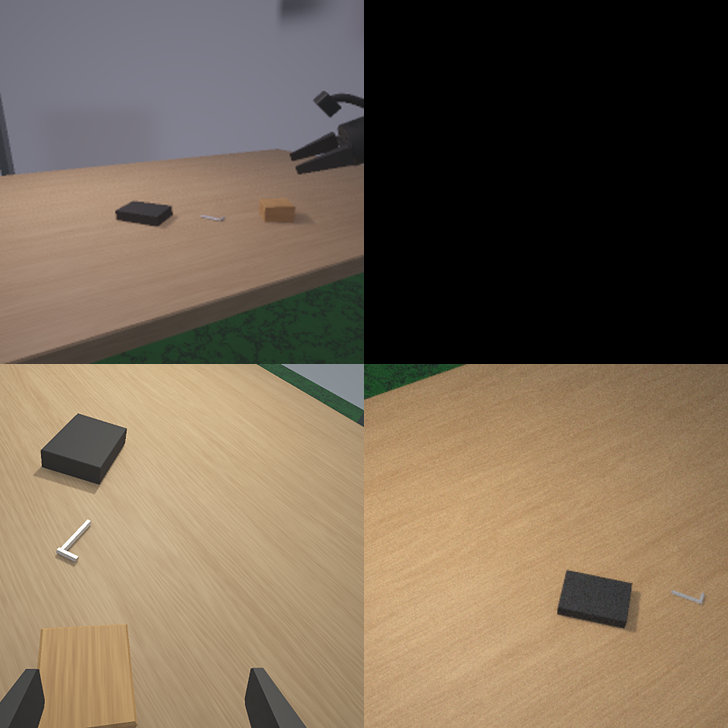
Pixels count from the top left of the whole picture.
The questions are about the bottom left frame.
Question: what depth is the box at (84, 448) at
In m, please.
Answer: The distance from the camera to the box at (84, 448) is 0.313 m.

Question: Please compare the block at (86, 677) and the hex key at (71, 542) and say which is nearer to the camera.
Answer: Checking the block at (86, 677) against the hex key at (71, 542), the one with less depth is the block.

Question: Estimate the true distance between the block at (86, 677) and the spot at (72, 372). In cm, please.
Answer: A straight line from the block at (86, 677) to the spot at (72, 372) would be 49.4 cm long.

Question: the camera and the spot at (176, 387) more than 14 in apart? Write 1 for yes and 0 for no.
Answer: 1

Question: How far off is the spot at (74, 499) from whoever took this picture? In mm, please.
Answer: Relative to the camera, the spot at (74, 499) sits at a depth of 289 mm.

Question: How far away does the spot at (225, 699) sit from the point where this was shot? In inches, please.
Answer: From the lens, the spot at (225, 699) is about 7.9 in away.

